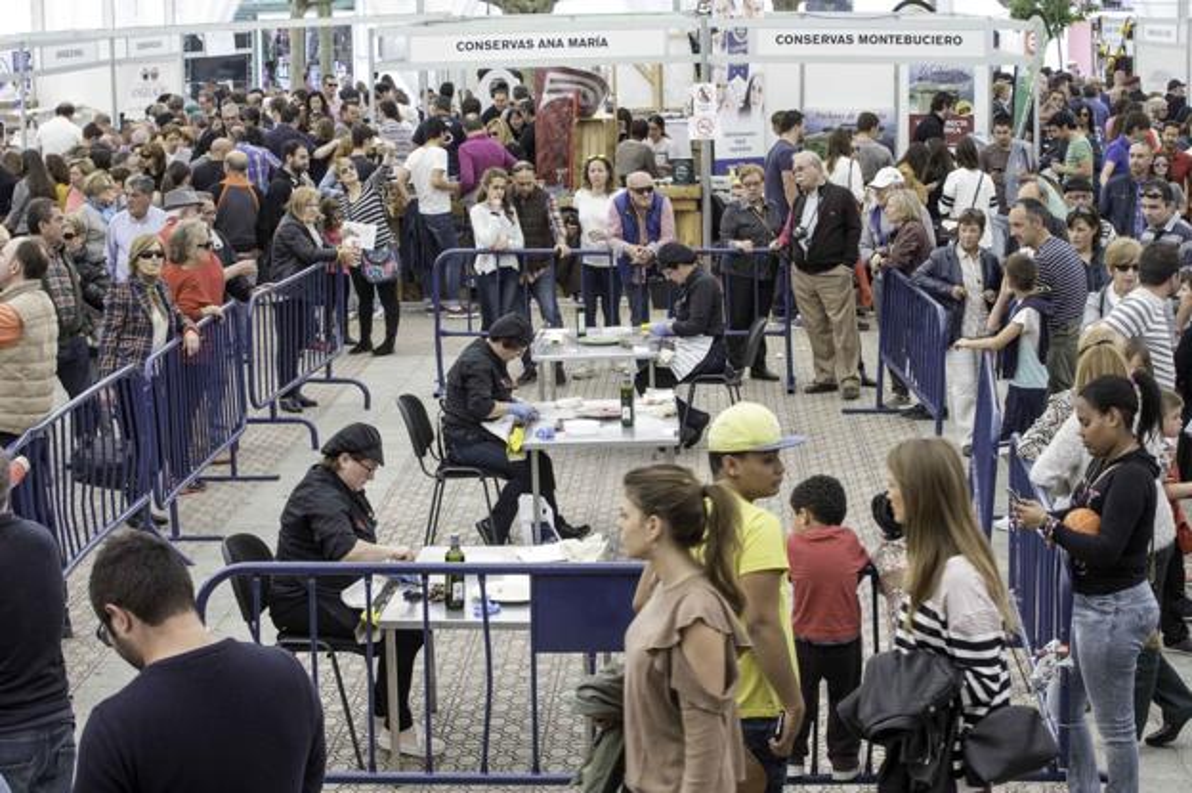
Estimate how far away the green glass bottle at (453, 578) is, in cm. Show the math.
Endpoints: (454, 535), (454, 611)
Physical size: about 30.5 cm
Apparent size = 611 - 535 = 76 px
Focal length: about 2010 px
Depth = focal length * physical size / apparent size = 2010 * 30.5 / 76 = 806.6 cm
